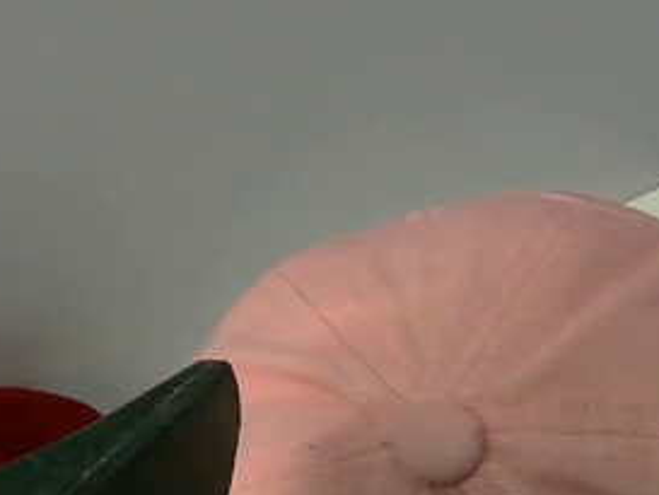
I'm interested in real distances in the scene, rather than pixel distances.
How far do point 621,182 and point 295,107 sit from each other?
28.0 cm

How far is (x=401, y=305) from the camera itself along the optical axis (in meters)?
0.19

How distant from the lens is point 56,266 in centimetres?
59.5

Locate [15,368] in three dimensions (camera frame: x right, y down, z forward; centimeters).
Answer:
(-20.5, 8.0, 66.0)

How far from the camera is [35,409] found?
0.60 m

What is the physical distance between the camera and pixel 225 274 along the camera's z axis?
64.8 cm

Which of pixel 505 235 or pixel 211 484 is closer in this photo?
pixel 211 484

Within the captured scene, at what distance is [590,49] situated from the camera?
1.898 feet

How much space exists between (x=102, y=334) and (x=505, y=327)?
0.51 meters

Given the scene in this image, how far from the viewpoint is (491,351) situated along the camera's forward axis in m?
0.18

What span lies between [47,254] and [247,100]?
15.5cm

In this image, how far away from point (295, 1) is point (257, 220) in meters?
0.17

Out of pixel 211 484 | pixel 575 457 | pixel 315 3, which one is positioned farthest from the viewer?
pixel 315 3

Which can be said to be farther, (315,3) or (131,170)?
(131,170)

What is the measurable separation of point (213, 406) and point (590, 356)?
7.3 cm

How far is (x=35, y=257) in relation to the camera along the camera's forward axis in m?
0.58

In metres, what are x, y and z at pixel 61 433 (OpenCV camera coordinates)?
(-0.161, 0.113, 0.605)

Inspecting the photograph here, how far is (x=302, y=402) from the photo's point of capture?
18.2cm

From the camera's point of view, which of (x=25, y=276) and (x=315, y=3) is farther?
(x=25, y=276)

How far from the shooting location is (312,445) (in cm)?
17.3

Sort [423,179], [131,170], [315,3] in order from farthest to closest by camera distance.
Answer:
[423,179] → [131,170] → [315,3]

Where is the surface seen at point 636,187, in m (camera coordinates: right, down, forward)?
(0.235, -0.046, 0.707)

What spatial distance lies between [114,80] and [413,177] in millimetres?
209
